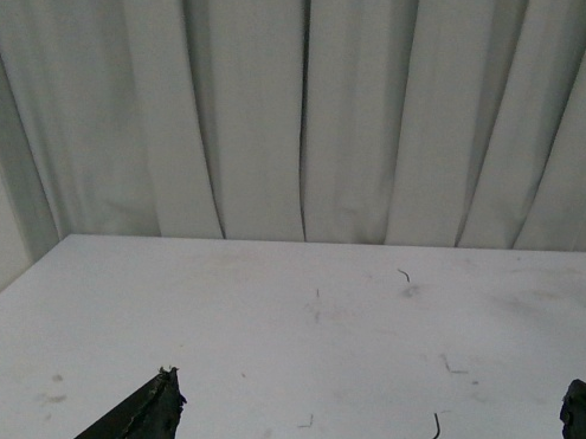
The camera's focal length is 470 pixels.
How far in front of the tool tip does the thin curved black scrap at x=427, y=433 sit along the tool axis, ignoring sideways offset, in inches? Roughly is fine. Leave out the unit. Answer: 8
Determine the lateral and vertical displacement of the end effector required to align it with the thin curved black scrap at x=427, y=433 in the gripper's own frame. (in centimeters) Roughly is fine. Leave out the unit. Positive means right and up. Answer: +8, -26
